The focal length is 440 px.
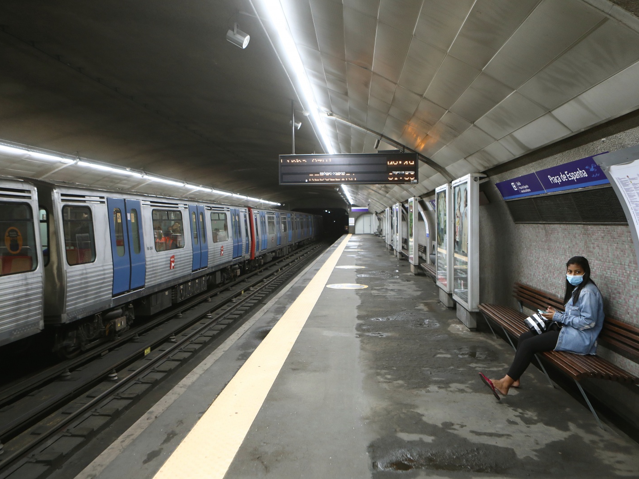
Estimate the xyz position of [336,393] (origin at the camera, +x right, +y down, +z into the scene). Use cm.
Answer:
(15, 140, 397)

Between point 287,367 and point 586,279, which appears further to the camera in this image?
point 287,367

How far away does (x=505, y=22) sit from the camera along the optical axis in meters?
3.23

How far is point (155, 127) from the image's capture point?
13.2 metres

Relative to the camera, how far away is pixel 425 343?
5.62m

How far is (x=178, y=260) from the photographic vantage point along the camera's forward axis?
29.8ft

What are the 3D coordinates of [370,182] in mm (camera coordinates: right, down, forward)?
(1039, -1162, 8808)

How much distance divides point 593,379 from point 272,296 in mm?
8185

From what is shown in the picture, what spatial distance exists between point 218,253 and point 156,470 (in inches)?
353

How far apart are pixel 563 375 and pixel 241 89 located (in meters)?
8.14

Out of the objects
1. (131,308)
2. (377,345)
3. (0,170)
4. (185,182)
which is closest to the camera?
(377,345)

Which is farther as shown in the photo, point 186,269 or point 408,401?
point 186,269

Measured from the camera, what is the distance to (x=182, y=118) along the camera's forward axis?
41.4ft

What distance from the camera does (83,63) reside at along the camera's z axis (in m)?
8.47

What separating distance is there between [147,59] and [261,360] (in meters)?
6.43

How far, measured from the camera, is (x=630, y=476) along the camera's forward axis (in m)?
2.60

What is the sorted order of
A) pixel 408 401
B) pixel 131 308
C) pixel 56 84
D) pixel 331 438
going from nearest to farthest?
1. pixel 331 438
2. pixel 408 401
3. pixel 131 308
4. pixel 56 84

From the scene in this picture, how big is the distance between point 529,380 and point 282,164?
21.0 feet

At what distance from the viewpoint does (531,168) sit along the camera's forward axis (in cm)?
498

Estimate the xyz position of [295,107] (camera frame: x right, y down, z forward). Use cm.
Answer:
(-56, -305, 1015)

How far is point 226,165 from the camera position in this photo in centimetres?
2148

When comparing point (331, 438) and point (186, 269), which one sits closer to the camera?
point (331, 438)

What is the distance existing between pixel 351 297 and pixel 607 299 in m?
5.56
